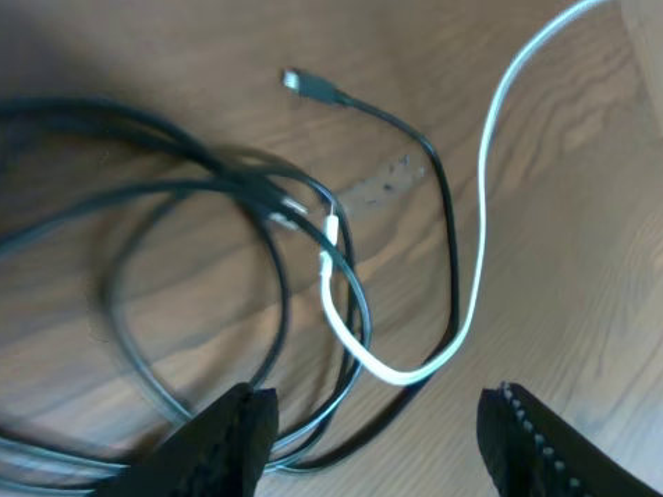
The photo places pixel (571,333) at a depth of 347 mm.
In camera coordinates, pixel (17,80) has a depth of 165 mm.
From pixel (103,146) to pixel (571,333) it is 343 mm.
